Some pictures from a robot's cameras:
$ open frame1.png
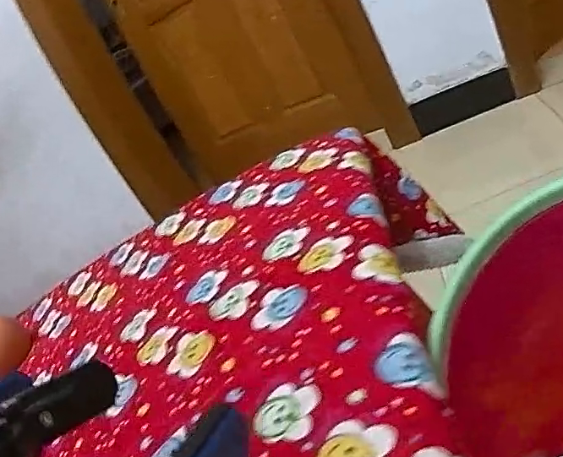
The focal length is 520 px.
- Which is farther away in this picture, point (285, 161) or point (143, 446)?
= point (285, 161)
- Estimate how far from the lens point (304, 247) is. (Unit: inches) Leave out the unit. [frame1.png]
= 14.7
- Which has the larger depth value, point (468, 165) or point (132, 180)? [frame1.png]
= point (132, 180)
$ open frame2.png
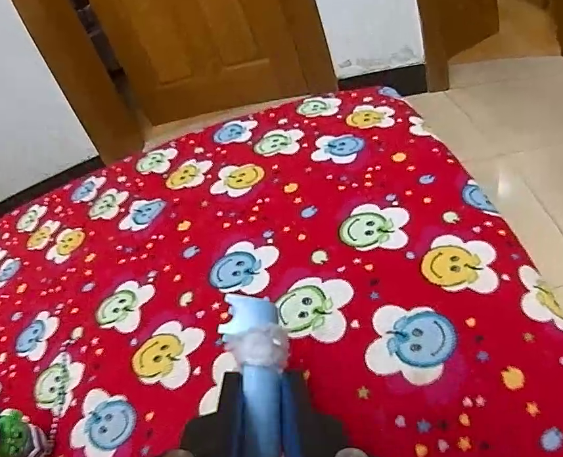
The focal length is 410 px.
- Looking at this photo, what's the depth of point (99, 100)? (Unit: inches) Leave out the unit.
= 57.4
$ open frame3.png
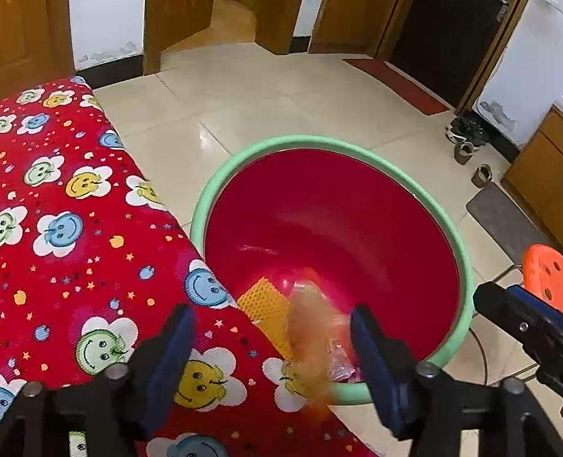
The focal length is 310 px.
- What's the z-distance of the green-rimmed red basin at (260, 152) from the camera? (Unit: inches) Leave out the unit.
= 10.9
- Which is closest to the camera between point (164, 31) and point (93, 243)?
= point (93, 243)
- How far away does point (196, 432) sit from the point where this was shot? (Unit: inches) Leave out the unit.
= 4.8
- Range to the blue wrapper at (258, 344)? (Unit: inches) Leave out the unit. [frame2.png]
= 4.5
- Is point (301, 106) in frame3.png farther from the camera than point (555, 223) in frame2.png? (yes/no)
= yes
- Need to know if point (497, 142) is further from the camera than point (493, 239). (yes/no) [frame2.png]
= yes
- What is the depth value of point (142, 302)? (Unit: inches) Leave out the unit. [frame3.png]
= 6.1
